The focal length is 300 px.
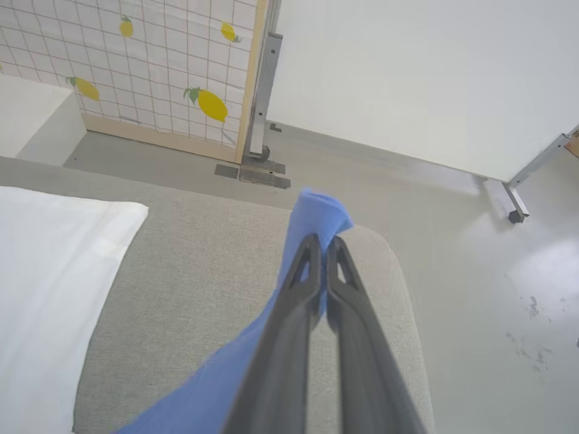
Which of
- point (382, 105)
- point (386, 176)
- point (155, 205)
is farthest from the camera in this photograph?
point (386, 176)

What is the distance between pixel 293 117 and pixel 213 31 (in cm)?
41.2

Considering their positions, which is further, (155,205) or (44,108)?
(44,108)

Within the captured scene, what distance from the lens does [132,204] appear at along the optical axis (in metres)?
0.416

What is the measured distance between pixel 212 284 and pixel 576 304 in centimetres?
132.6

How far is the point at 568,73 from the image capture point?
81.1cm

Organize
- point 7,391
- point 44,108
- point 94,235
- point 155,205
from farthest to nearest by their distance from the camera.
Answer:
point 44,108 > point 155,205 > point 94,235 > point 7,391

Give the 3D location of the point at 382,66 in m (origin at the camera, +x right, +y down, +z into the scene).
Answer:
(0.275, -0.447, 0.857)

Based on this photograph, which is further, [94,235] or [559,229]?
[559,229]

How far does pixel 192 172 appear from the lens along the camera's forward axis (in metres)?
0.912

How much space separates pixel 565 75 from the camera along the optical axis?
81.5cm

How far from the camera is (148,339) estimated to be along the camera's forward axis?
1.068 ft

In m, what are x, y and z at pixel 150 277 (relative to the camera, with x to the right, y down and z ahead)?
(-0.164, 0.072, 0.364)

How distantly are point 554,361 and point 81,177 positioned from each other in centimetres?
127.8

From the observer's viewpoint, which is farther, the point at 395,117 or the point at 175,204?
the point at 395,117

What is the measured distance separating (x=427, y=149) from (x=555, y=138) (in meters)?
0.458

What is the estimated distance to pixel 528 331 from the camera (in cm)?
87.4

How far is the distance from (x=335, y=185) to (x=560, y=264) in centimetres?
97.6

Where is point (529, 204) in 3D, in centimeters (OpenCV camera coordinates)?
(111.9, -6.0, 128.6)

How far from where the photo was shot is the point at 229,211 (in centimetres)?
45.8

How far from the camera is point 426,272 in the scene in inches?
35.92

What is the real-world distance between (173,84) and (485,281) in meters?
1.119

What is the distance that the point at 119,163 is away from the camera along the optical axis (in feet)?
2.847
